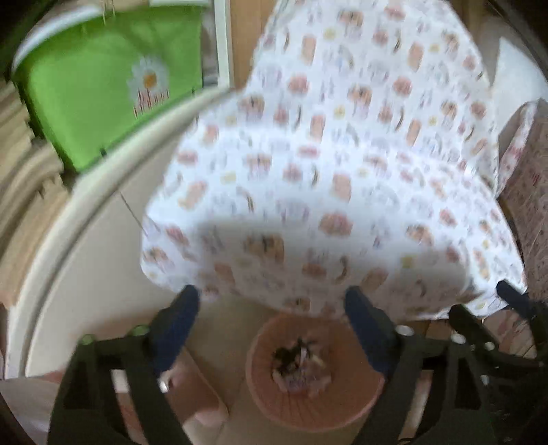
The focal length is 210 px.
1. Quick one: the surface at <341, 399> nearer the lens than the surface at <332, 372>? (Y/N)
Y.
2. Find the depth of the surface at <244, 79>. (Unit: mm)
467 mm.
3. Guess how far the surface at <289, 179> is from the lens. (Unit: mm)
238 mm.
4. Report the depth value at the surface at <274, 157>. (Unit: mm)
267 mm.
5. Depth-wise, which is further back, the surface at <381, 147> or the surface at <324, 209>?
The surface at <381, 147>.
